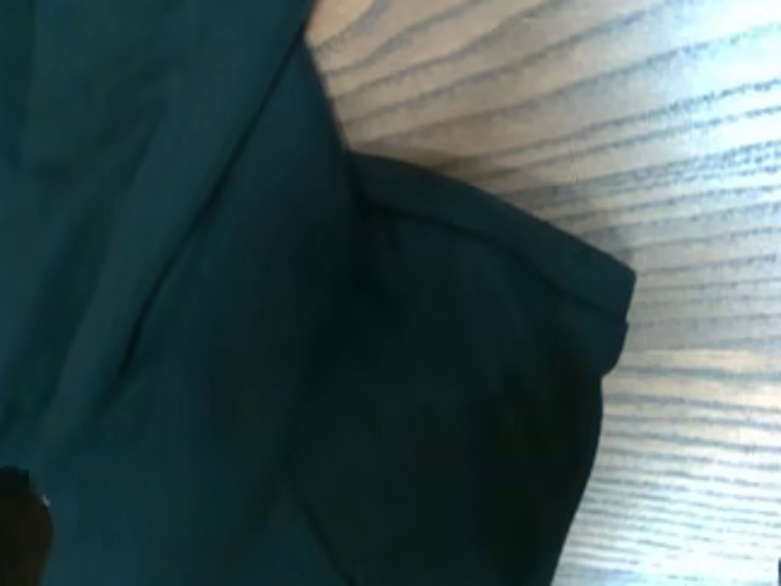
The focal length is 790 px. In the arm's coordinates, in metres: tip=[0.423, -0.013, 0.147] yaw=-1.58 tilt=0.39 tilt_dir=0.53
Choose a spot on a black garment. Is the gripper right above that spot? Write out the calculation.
Black garment: at (59, 266)
Where the gripper would land: (513, 290)
Error right in the image: about -0.141 m
Error up in the image: about 0.005 m
Image right, in the arm's axes = (cos(yaw), sin(yaw)) = (cos(-1.58), sin(-1.58)) = (-0.009, -1.000)
Image up, in the arm's axes = (-sin(yaw), cos(yaw)) = (1.000, -0.009)
Move = error right * image right + error up * image up = -0.141 * (-0.009, -1.000) + 0.005 * (1.000, -0.009) = (0.006, 0.141) m
Target = tip + move = (0.423, -0.013) + (0.006, 0.141) = (0.429, 0.128) m
Distance to move = sqrt(0.006^2 + 0.141^2) = 0.141 m
Lined up (within 0.02 m)? 0.141 >= 0.02, so no
